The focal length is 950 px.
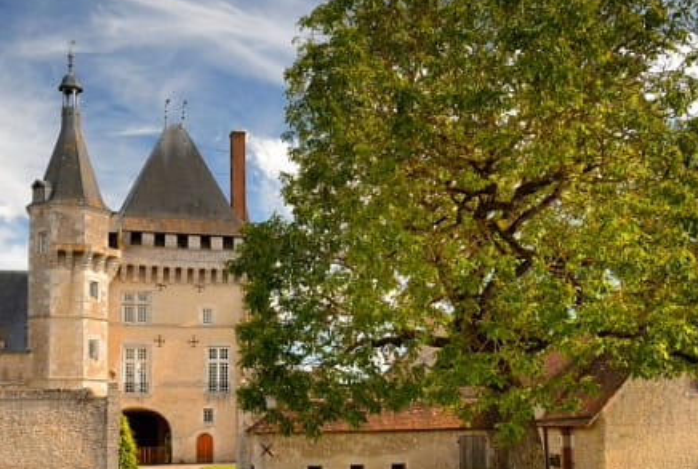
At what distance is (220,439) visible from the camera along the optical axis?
47.4 m

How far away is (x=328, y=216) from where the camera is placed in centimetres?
1881

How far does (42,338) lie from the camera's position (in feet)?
140

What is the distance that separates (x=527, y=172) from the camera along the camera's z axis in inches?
736

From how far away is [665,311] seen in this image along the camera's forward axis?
17.1 metres

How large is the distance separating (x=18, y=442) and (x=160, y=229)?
21.4m

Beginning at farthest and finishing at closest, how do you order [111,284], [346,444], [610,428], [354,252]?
[111,284] > [346,444] > [610,428] > [354,252]

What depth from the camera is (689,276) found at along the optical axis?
16.5 m

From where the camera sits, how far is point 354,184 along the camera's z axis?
20.0 m

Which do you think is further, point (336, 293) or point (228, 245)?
point (228, 245)

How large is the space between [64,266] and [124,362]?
6516 millimetres

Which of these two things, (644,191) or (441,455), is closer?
(644,191)

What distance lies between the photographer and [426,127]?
702 inches

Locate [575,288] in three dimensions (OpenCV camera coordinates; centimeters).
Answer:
(411, 99, 1720)

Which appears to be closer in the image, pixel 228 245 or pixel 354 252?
pixel 354 252

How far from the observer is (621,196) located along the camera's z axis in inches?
714

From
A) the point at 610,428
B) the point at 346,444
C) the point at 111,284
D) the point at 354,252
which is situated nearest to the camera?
the point at 354,252

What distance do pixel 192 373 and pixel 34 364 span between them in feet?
25.9

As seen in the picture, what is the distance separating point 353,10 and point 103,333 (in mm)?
28693

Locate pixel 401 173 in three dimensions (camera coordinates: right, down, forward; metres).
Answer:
(1.03, -1.20, 18.86)

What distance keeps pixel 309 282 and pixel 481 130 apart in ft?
14.5

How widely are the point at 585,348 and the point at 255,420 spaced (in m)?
17.5

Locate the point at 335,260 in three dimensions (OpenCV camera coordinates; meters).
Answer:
(-0.27, 0.52, 19.22)
